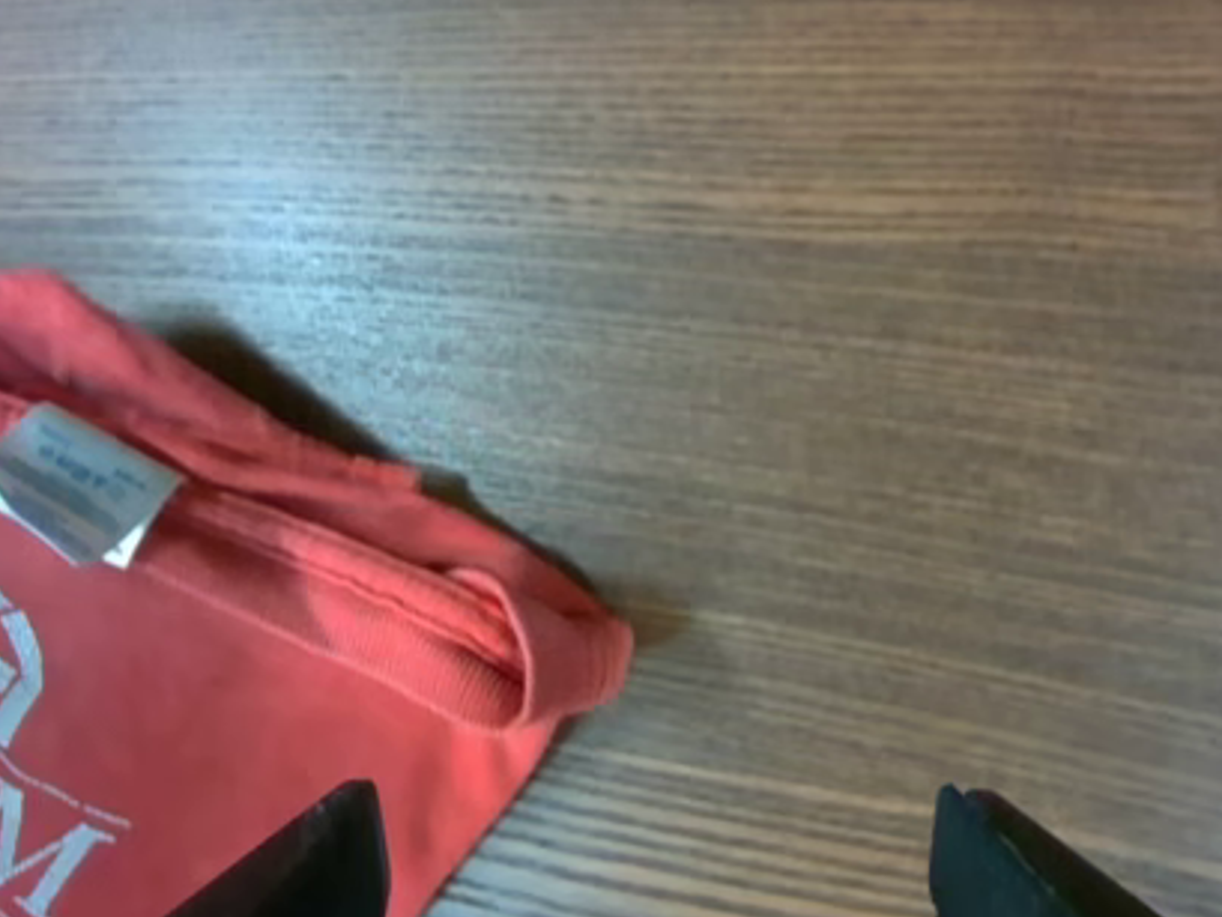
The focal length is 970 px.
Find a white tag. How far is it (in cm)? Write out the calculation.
Pixel: (70, 482)
Endpoints: (23, 525), (79, 423)
Size in the image = √((79 − 23)² + (525 − 423)²) = 116 px
Real size ≈ 2.4 cm
Distance from the camera = focal length × real size / size in the image = 970 × 2.4 / 116 = 20.1 cm
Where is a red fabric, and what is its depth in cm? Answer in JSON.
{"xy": [336, 637], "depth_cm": 21.4}
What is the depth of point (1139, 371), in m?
0.193
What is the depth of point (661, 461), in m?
0.218
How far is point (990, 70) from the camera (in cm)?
20.0
